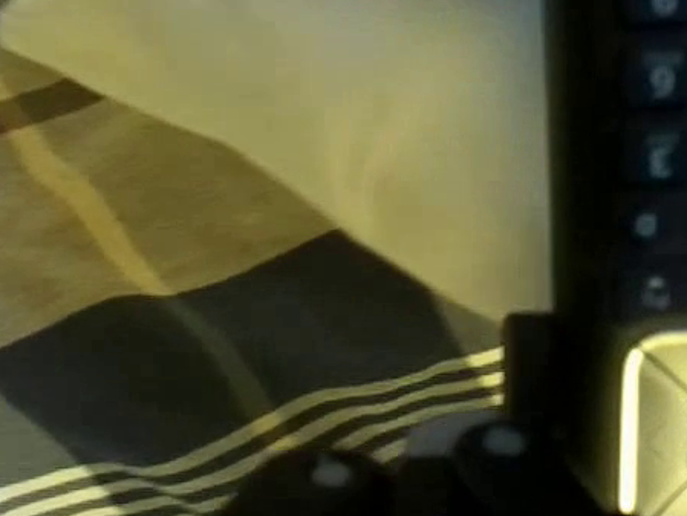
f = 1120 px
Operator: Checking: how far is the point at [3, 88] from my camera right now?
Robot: 12.4 inches
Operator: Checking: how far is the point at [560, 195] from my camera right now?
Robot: 5.6 inches
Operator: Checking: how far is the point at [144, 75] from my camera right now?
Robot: 10.1 inches
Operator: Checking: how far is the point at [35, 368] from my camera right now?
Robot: 15.4 inches
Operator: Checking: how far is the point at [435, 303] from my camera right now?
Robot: 13.8 inches
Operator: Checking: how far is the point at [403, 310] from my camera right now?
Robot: 14.0 inches
